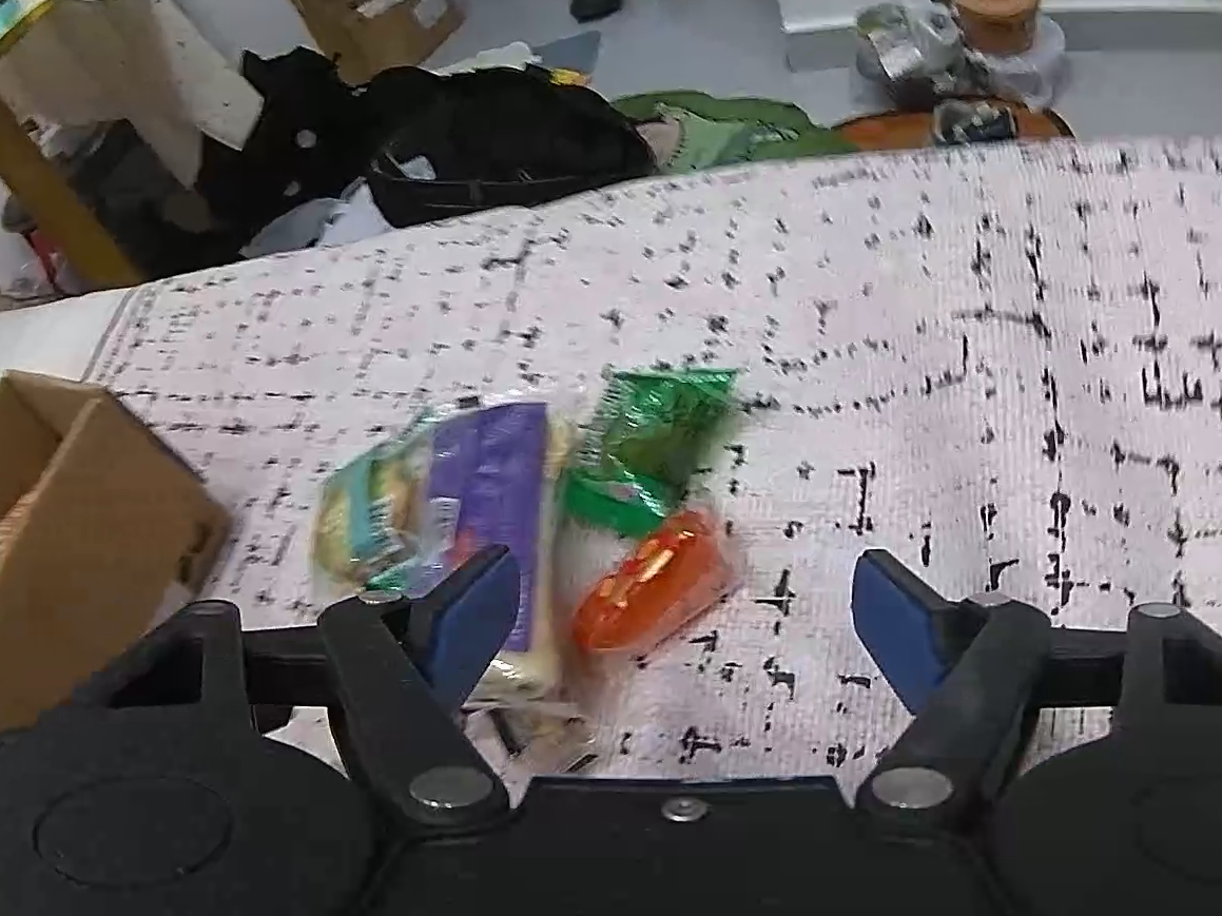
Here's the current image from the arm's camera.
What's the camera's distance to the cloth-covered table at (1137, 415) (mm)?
205 mm.
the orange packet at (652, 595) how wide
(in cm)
2.6 cm.
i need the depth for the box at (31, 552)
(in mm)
221 mm.
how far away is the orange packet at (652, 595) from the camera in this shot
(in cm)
20.8 cm.
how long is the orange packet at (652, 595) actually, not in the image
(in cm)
5.2 cm.
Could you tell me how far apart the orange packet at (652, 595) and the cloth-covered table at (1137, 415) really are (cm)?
15.0 cm.
